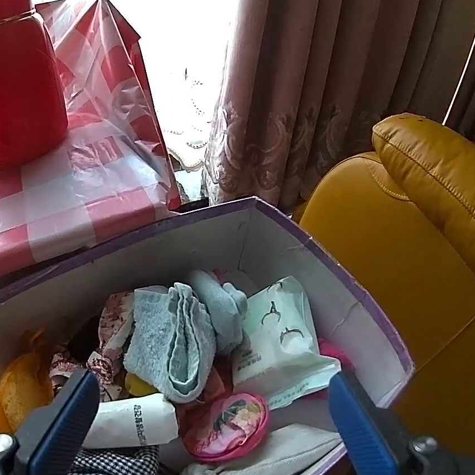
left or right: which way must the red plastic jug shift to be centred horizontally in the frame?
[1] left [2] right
[2]

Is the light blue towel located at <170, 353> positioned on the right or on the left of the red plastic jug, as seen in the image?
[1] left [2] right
[2]

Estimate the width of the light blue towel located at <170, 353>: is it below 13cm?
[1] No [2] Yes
[2]

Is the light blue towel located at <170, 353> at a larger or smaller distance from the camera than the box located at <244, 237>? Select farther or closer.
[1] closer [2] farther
[1]

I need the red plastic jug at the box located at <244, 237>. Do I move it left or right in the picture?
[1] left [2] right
[2]

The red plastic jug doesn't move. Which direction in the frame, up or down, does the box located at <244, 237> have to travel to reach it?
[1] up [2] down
[1]

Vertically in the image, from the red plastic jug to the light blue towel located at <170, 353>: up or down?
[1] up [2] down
[2]

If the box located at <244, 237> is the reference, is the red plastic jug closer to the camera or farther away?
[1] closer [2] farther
[1]

